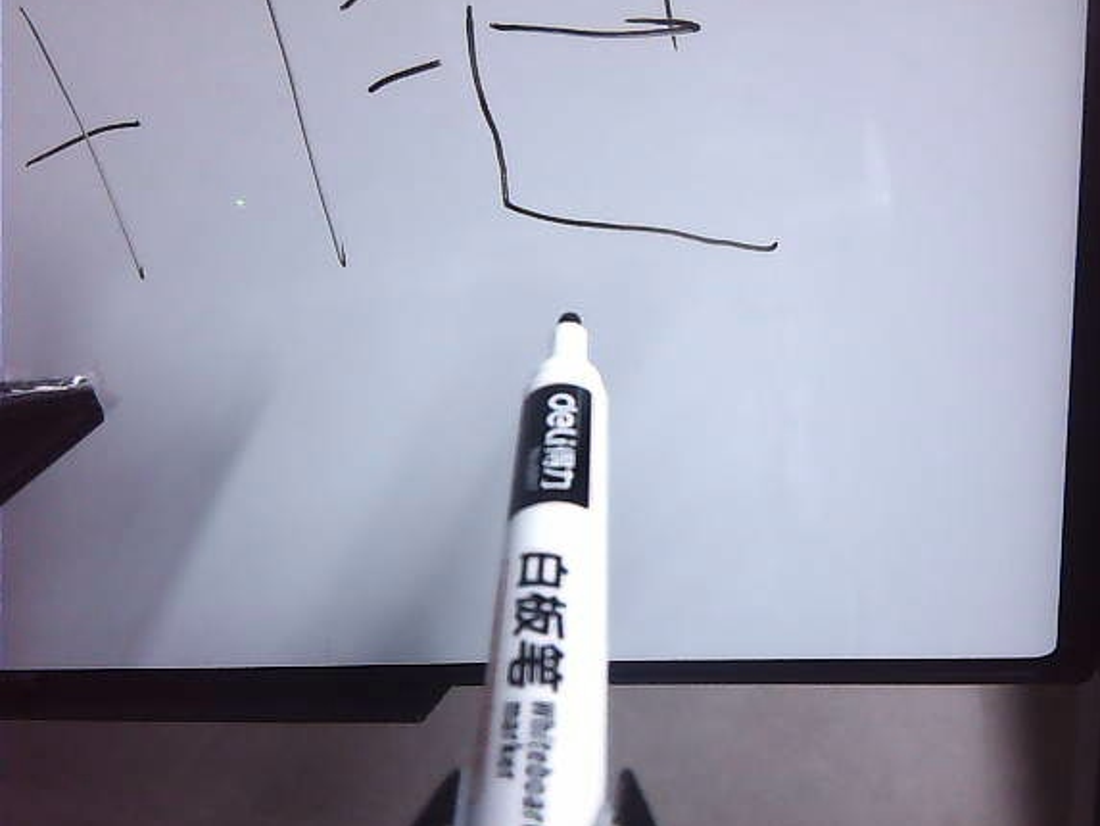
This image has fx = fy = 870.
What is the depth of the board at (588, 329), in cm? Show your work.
True size ≈ 45.4 cm
Edge pixels: (16, 329), (1070, 329)
Size in the image = 1070 - 16 = 1054 px
Depth = focal length · true size / size in the image = 870 · 45.4 / 1054 = 37.5 cm
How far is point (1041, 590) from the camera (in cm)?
38.8
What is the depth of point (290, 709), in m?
0.491
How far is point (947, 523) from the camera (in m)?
0.378
